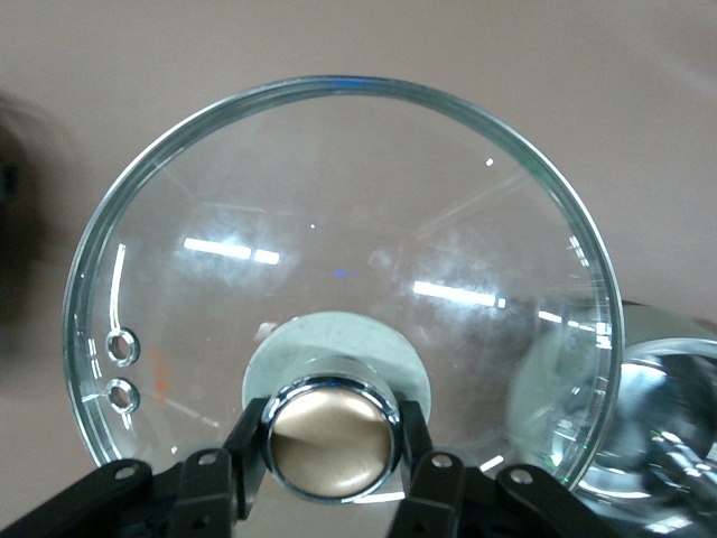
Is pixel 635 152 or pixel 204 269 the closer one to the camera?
pixel 204 269

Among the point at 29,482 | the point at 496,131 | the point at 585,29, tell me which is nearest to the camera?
the point at 496,131

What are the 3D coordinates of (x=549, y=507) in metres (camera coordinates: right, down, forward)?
(0.042, 0.052, 0.096)

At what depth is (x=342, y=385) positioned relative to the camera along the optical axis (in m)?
0.135

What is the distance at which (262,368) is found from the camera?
0.161 m

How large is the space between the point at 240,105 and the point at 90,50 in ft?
1.616

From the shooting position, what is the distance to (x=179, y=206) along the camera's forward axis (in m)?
0.196

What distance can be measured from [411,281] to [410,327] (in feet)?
0.081

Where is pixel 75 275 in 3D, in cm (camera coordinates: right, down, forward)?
(-12.6, 0.1, 18.9)

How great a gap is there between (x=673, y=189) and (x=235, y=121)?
19.51 inches

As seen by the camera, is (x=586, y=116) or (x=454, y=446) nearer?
(x=454, y=446)

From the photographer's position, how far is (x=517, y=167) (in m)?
0.189

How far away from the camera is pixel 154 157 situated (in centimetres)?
18.6

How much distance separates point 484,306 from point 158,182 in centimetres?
16.8

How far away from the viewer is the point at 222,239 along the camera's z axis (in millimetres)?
205

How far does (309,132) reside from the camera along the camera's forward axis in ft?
0.634

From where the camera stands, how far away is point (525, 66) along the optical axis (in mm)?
479

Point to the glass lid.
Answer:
(337,258)
